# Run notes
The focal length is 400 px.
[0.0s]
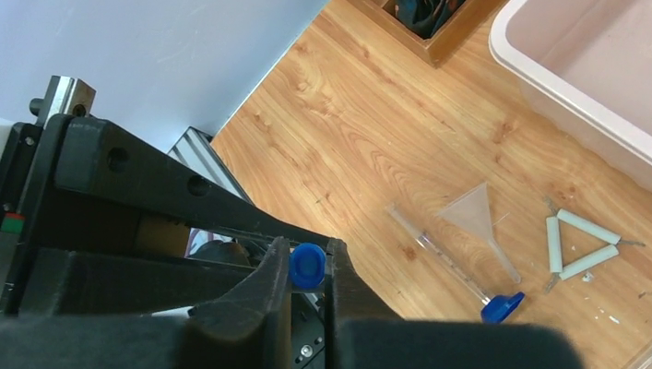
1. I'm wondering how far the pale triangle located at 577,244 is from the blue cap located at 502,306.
3.9 in
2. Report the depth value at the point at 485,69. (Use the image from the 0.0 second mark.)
18.1 in
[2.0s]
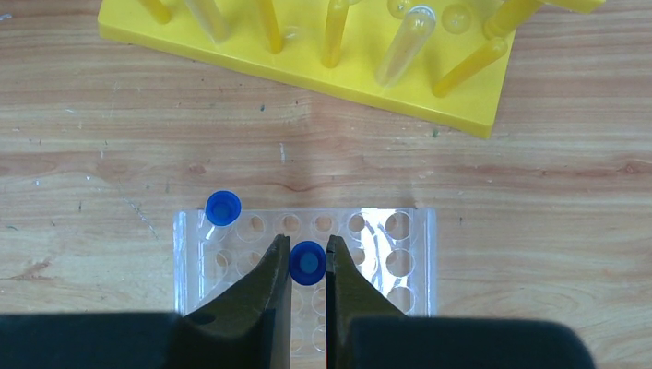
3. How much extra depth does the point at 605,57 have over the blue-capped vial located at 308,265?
4.6 in
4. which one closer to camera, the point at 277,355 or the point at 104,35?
the point at 277,355
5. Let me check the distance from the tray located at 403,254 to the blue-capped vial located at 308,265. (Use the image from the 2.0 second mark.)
4.7 in
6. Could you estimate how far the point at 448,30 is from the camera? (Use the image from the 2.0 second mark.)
8.9 in
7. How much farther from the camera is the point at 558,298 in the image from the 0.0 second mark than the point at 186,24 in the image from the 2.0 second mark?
6.1 in
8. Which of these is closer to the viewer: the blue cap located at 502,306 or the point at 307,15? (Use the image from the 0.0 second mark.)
the blue cap located at 502,306
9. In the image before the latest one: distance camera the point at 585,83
16.0 in
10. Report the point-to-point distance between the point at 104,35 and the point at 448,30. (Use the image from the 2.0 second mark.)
7.8 in
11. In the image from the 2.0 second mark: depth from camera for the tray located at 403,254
9.2 in
